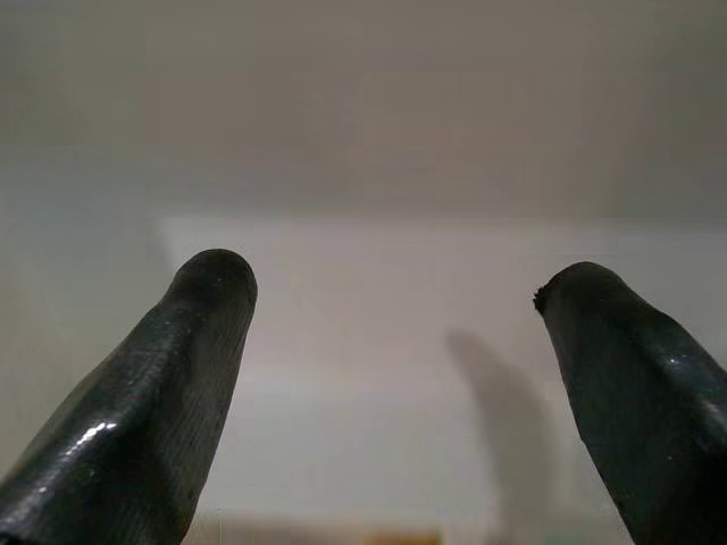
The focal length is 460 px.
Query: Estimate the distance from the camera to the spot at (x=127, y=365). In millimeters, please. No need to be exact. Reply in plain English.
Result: 59mm.
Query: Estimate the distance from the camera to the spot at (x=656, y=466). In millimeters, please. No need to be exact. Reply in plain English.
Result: 64mm.
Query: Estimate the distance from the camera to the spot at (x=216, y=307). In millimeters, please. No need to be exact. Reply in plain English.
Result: 76mm.
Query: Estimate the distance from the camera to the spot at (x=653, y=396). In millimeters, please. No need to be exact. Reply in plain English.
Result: 64mm.
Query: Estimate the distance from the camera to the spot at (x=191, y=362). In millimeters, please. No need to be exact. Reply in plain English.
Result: 65mm.
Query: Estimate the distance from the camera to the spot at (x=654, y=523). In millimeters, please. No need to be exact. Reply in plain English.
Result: 65mm.
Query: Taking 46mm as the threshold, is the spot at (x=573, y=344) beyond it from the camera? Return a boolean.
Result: True
